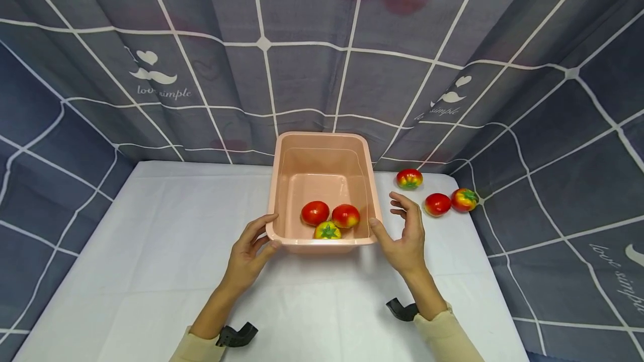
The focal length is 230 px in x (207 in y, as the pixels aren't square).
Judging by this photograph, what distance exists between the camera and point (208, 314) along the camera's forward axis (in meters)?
0.380

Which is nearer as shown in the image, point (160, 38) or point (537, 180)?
point (160, 38)

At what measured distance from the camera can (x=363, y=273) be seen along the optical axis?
0.564 m

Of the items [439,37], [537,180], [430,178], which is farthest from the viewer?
[430,178]

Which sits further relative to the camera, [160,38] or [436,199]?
[436,199]

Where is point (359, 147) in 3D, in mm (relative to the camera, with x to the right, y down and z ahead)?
(91, -97, 604)

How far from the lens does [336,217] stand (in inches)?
22.38

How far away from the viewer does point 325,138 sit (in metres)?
0.602

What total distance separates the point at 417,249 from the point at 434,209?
0.965 ft

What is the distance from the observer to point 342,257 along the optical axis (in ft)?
1.914

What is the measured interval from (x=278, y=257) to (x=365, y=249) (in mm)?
222

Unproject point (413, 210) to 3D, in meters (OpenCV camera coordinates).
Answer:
(0.158, 0.059, 0.413)

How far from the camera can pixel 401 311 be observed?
443 millimetres

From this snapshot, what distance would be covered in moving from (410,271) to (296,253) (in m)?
0.272

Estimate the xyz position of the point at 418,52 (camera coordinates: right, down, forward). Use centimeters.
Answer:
(16.7, -25.3, 41.3)

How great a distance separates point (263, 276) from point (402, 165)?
529mm

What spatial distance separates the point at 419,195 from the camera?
0.719m

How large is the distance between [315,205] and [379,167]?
10.03 inches

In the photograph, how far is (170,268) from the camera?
21.34 inches

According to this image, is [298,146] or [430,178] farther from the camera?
[430,178]

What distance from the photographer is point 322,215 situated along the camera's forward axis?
60.2cm

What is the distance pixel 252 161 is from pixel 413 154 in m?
0.481

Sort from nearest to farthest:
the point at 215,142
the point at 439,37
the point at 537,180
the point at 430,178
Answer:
the point at 439,37 < the point at 537,180 < the point at 215,142 < the point at 430,178
